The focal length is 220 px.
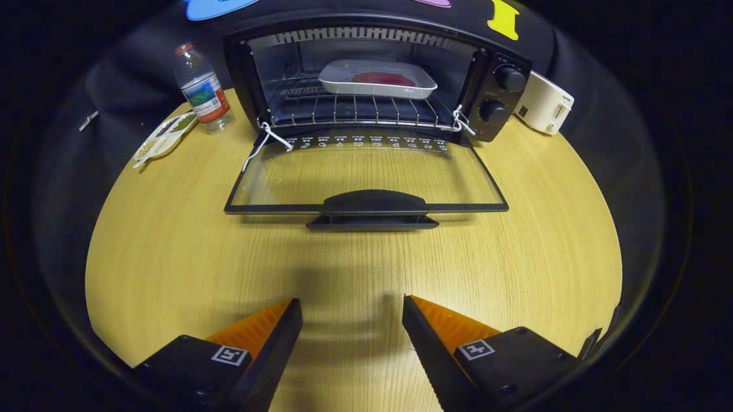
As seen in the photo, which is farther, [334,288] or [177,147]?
[177,147]

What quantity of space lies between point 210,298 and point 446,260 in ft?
0.790

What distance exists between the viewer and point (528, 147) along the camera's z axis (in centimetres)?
30.8

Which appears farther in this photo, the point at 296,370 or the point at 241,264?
the point at 241,264

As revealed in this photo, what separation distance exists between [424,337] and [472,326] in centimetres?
2.8

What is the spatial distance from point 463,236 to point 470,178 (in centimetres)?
9.2

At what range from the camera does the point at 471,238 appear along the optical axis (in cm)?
20.8

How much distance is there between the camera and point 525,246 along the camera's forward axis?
0.205 metres

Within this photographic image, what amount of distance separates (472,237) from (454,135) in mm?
149

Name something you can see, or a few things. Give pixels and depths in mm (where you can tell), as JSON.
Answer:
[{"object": "upright plastic bottle", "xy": [203, 89], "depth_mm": 200}, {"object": "flat packet", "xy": [165, 137]}, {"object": "white rectangular tray", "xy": [377, 79]}, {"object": "wire rack", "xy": [352, 109]}, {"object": "white appliance", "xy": [544, 105]}, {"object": "wooden table", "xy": [188, 260], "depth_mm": 171}]

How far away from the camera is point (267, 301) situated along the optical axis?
16.1 cm

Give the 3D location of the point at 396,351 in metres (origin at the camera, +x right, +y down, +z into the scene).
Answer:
(0.029, 0.143, 0.145)

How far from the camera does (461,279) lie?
0.602ft

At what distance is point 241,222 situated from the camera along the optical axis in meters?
0.200

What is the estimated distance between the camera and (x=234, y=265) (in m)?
0.176

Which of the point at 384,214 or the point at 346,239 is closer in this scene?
the point at 384,214

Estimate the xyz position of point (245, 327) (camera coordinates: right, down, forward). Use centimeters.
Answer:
(-6.8, 7.9, 8.9)

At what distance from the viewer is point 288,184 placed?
226mm
